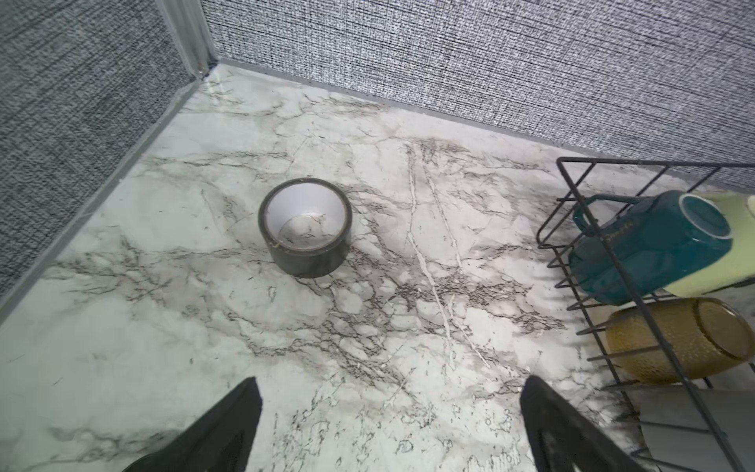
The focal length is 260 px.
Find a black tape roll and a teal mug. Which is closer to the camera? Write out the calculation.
Black tape roll: at (305, 209), depth ≈ 32.3 cm
Teal mug: at (669, 236), depth ≈ 23.6 cm
Comparison: 23.6 < 32.3
Closer to the camera: teal mug
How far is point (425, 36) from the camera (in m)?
0.423
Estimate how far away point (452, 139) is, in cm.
44.4
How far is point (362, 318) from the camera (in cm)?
28.1
